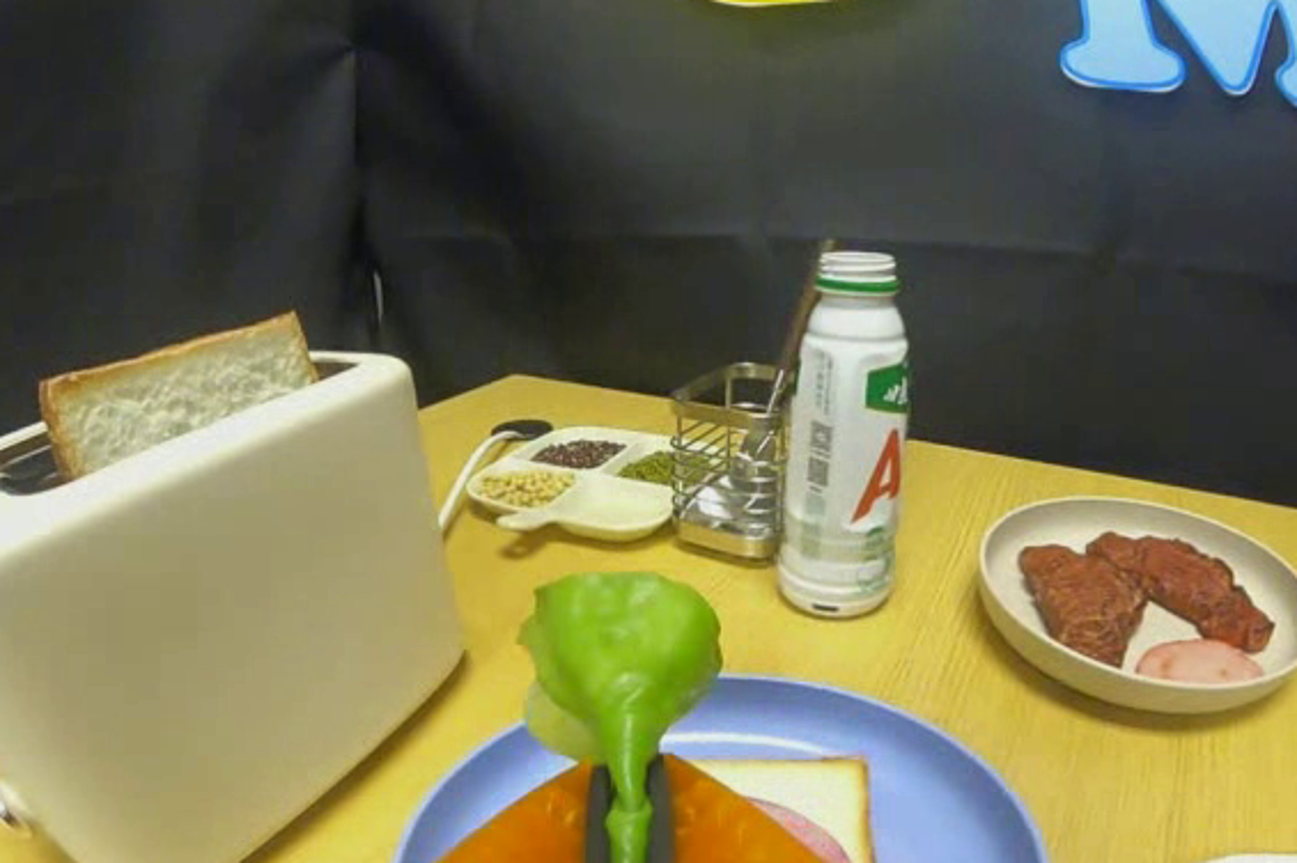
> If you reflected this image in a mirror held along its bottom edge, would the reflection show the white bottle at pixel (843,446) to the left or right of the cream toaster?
Right
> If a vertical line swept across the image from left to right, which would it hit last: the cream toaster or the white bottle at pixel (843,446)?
The white bottle
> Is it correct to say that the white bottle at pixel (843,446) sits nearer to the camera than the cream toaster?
No
